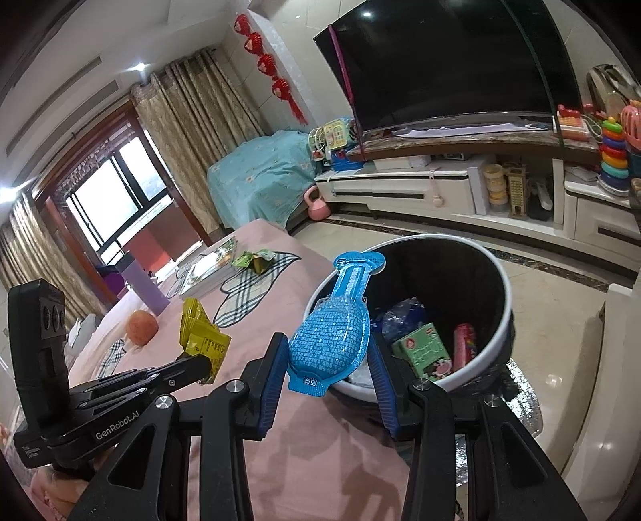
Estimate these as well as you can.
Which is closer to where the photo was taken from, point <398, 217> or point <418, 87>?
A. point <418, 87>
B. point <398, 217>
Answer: A.
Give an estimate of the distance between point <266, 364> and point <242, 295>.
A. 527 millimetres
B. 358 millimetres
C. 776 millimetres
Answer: B.
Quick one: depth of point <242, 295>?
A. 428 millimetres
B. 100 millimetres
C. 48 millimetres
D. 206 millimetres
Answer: A.
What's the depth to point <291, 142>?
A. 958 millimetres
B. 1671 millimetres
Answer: B.
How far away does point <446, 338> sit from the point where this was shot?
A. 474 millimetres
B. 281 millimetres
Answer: B.
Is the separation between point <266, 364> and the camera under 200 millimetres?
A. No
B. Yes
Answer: B.
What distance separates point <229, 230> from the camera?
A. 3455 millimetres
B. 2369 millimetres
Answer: B.
